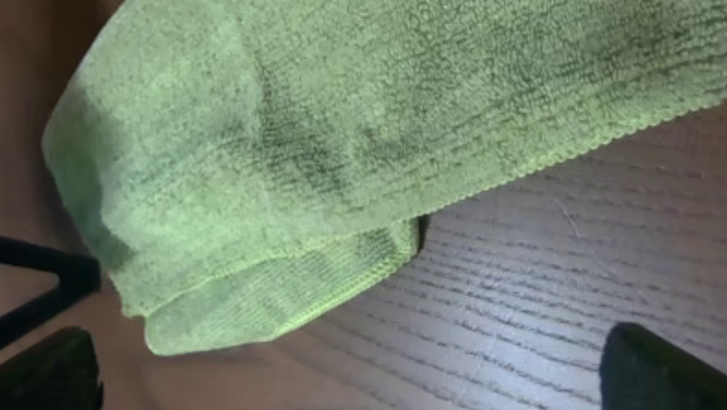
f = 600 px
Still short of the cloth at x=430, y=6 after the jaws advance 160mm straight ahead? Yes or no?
No.
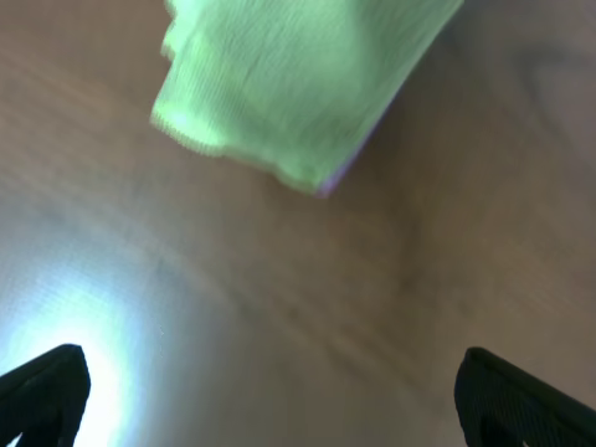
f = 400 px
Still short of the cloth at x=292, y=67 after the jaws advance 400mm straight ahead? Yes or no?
No.
